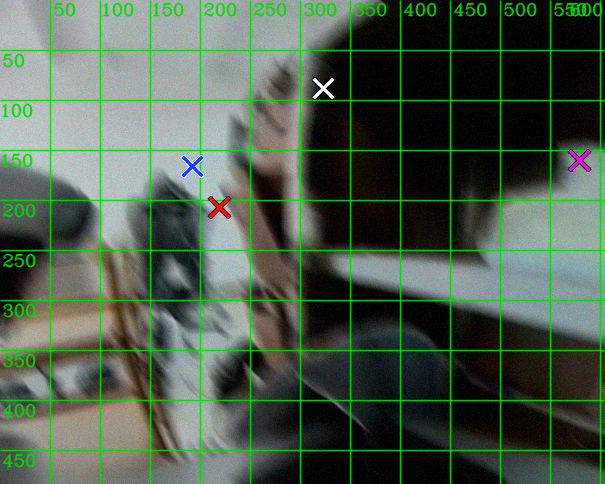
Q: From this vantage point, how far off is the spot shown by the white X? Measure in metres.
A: 0.282m.
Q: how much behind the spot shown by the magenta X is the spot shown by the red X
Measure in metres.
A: About 2.761m.
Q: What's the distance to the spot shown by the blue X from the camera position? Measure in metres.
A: 2.896m or so.
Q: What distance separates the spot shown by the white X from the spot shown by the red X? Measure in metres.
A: Somewhere around 2.942m.
